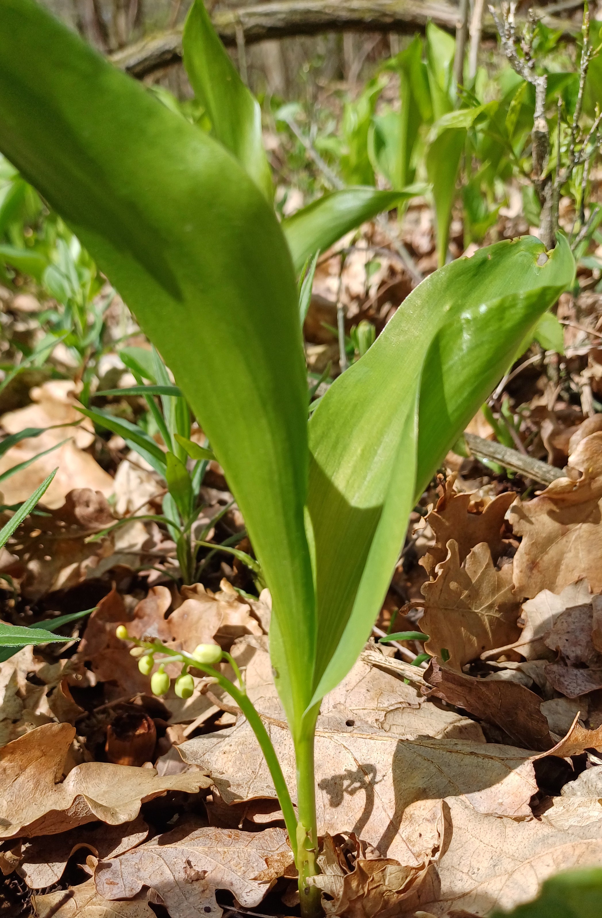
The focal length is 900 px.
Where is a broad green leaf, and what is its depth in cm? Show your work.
Position in the image: (385, 428)
Opposite edges: (312, 700), (503, 244)
Apparent span = √((503 - 312)² + (700 - 244)²) = 494 px
True span ≈ 12.7 cm
Distance = focal length · true span / apparent span = 900 · 12.7 / 494 = 23.1 cm
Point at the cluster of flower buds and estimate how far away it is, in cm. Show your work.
Position in the image: (161, 674)
Opposite edges: (115, 635), (218, 662)
Apparent span = √((218 - 115)² + (662 - 635)²) = 106 px
True span ≈ 2.7 cm
Distance = focal length · true span / apparent span = 900 · 2.7 / 106 = 22.9 cm
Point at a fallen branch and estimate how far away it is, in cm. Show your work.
Position in the image: (513, 459)
Opposite edges: (464, 439), (563, 477)
Apparent span = √((563 - 464)² + (477 - 439)²) = 106 px
True span ≈ 4.6 cm
Distance = focal length · true span / apparent span = 900 · 4.6 / 106 = 39.1 cm
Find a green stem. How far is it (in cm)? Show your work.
Position in the image: (256, 730)
Opposite edges: (159, 642), (296, 862)
Apparent span = √((296 - 159)² + (862 - 642)²) = 259 px
True span ≈ 6.9 cm
Distance = focal length · true span / apparent span = 900 · 6.9 / 259 = 24.0 cm
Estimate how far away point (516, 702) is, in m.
0.303
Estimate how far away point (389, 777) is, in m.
0.286
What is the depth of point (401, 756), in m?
0.289
